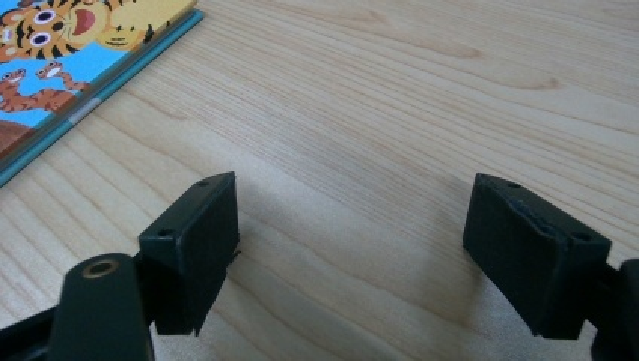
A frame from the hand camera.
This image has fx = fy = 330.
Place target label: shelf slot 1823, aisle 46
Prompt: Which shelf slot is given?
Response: The shelf slot given is 1823.

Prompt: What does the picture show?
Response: Two black gripper fingers are held apart over a pale wood-grain table, with a colourful item showing cartoon tigers at the upper left.

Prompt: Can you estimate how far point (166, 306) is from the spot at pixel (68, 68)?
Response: 11.5 cm

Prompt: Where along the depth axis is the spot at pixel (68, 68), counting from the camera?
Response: 12.7 cm

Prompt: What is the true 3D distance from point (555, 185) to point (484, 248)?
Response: 5.2 cm

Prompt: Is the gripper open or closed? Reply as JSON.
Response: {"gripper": "open"}

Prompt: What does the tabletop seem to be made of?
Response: It seems to be made of wood or a wood-look laminate.

